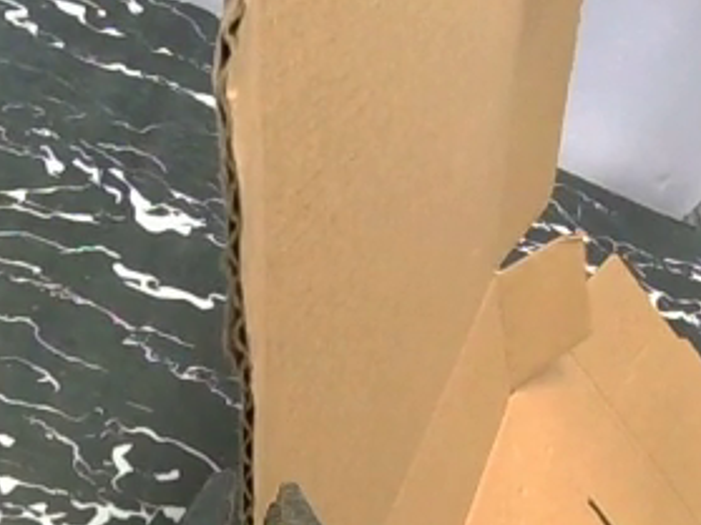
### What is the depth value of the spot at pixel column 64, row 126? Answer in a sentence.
That's 53.9 centimeters.

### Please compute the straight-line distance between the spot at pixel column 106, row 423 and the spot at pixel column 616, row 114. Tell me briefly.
approx 53.1 centimeters

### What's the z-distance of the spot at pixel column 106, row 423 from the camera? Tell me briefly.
40.5 centimeters, roughly.

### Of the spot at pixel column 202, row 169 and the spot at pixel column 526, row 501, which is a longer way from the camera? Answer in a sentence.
It's the spot at pixel column 202, row 169.

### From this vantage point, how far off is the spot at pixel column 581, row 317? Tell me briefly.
Approximately 46.0 centimeters.

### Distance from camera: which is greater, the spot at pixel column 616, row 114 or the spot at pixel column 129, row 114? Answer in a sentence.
It would be the spot at pixel column 616, row 114.

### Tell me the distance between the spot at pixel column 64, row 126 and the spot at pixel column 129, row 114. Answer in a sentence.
I'd say 4.7 centimeters.

